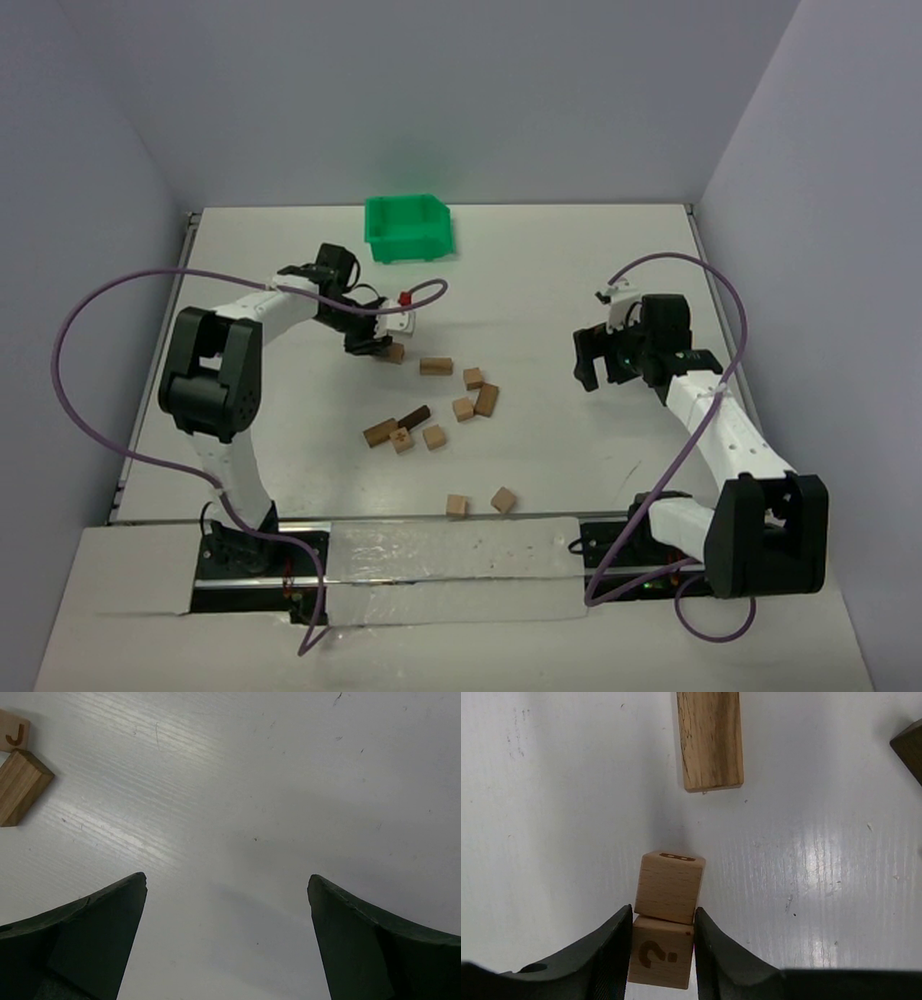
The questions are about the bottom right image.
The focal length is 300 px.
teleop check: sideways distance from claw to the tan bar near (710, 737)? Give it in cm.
right by 2.2 centimeters

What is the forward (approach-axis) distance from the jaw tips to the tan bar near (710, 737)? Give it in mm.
approximately 63 millimeters

